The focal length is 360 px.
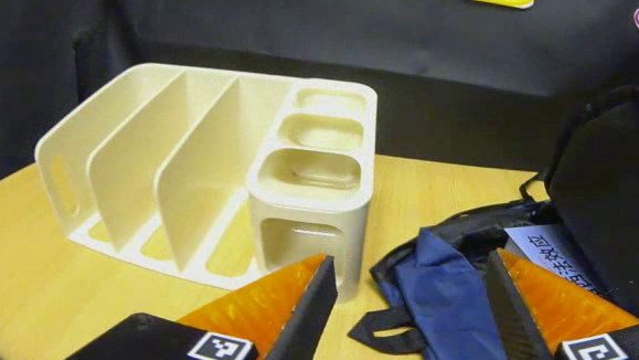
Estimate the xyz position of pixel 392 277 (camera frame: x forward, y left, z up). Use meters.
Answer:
(0.338, -0.067, -0.114)

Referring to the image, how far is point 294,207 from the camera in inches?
10.30

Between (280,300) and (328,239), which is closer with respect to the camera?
(280,300)

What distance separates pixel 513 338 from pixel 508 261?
0.042 meters

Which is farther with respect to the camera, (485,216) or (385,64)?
(385,64)

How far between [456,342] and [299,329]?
0.230 m

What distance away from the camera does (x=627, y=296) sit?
186 mm

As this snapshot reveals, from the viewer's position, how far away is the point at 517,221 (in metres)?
0.363

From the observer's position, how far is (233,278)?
350 mm

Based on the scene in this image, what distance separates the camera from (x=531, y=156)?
59.1cm

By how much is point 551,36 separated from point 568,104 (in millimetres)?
148

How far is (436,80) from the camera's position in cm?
55.2

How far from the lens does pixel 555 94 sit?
1.613ft

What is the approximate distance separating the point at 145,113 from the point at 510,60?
0.568 meters

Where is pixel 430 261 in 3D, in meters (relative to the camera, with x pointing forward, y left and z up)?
(0.325, -0.104, -0.094)

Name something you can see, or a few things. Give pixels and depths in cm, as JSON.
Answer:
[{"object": "schoolbag", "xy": [450, 300], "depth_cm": 29.3}, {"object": "white book", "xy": [554, 252], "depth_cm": 30.1}, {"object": "cream bookshelf", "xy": [227, 177], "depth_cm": 46.4}]

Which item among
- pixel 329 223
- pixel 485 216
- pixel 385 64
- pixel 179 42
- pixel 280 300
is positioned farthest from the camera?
pixel 179 42

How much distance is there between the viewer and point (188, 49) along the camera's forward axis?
66.2 centimetres
